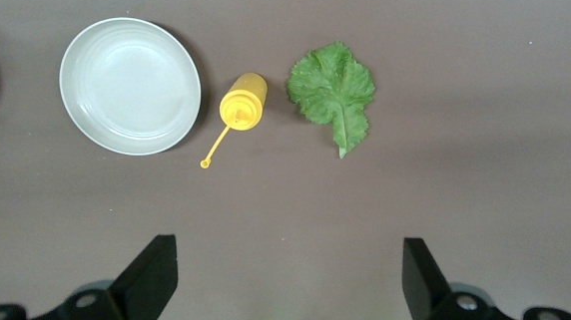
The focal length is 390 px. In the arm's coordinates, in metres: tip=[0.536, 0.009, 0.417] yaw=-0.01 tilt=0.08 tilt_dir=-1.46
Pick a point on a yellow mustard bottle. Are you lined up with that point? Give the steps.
Yellow mustard bottle: at (244, 100)
Spot straight below the gripper: (305, 93)
Gap right in the picture ≈ -0.066 m
Gap up in the picture ≈ 0.013 m
Picture right, in the arm's axes = (cos(yaw), sin(yaw)) = (cos(-0.01), sin(-0.01)) = (1.000, -0.010)
Picture up, in the arm's axes = (-sin(yaw), cos(yaw)) = (0.010, 1.000)
Move = gap right × picture right + gap up × picture up = -0.066 × (1.000, -0.010) + 0.013 × (0.010, 1.000) = (-0.066, 0.014) m
New position = tip + move = (0.536, 0.009) + (-0.066, 0.014) = (0.470, 0.023) m
Distance to move = √((-0.066)² + 0.014²) = 0.067 m
Lined up (within 0.02 m)? 0.067 ≥ 0.02, so no
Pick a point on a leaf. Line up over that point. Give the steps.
Leaf: at (330, 87)
Spot straight below the gripper: (305, 93)
Gap right in the picture ≈ 0.036 m
Gap up in the picture ≈ 0.008 m
Picture right, in the arm's axes = (cos(yaw), sin(yaw)) = (cos(-0.01), sin(-0.01)) = (1.000, -0.010)
Picture up, in the arm's axes = (-sin(yaw), cos(yaw)) = (0.010, 1.000)
Move = gap right × picture right + gap up × picture up = 0.036 × (1.000, -0.010) + 0.008 × (0.010, 1.000) = (0.036, 0.008) m
New position = tip + move = (0.536, 0.009) + (0.036, 0.008) = (0.572, 0.017) m
Distance to move = √(0.036² + 0.008²) = 0.037 m
Lined up already (within 0.02 m)? 0.037 ≥ 0.02, so no
